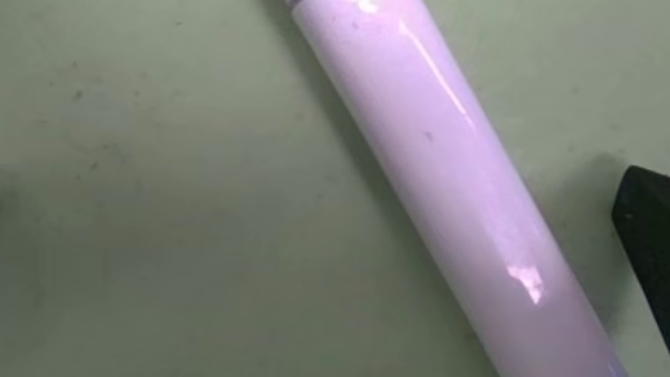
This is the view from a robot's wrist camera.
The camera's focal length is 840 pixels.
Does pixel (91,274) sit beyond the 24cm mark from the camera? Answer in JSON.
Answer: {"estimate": false}
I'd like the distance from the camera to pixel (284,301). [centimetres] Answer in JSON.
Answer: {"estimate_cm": 12.7}
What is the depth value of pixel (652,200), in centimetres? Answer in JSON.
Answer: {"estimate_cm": 11.6}
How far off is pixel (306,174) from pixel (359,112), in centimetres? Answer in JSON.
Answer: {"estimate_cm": 1.6}
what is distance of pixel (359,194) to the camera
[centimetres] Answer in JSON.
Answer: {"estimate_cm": 12.7}
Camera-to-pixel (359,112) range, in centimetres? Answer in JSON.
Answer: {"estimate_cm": 11.5}
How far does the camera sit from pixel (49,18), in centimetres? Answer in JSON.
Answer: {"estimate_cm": 12.1}
